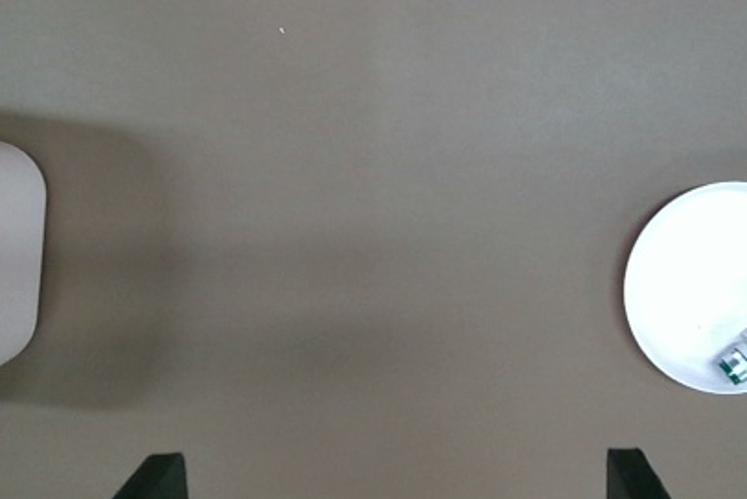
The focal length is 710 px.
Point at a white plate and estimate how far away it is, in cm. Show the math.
Location: (731, 253)
Opposite edges: (731, 183), (731, 393)
Apparent size = 393 - 183 = 210 px
Physical size ~ 18.2 cm
Distance from the camera = focal length * physical size / apparent size = 710 * 18.2 / 210 = 61.5 cm
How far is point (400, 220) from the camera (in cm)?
62.5
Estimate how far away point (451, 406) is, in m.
0.637
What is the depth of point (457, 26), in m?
0.612
